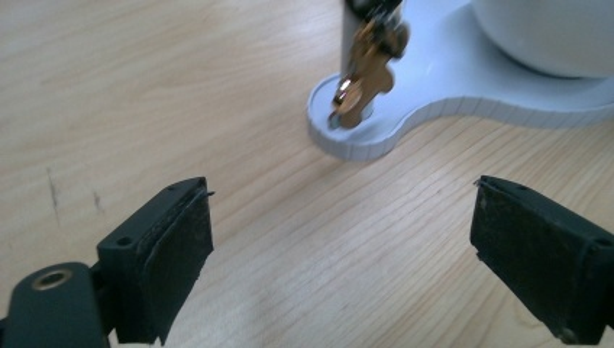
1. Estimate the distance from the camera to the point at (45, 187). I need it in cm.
approximately 18.1 centimeters
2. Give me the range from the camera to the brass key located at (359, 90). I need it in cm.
approximately 15.5 centimeters
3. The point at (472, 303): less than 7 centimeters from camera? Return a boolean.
false
